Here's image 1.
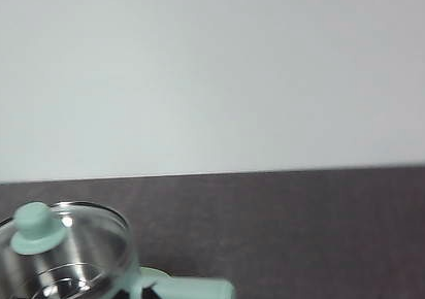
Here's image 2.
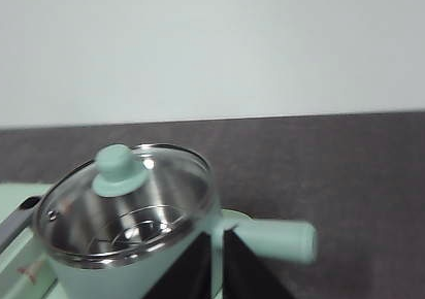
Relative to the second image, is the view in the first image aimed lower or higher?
higher

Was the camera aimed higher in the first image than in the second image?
yes

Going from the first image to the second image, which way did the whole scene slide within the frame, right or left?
right

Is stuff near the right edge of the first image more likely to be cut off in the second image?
yes

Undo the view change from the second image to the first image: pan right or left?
left

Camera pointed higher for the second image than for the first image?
no

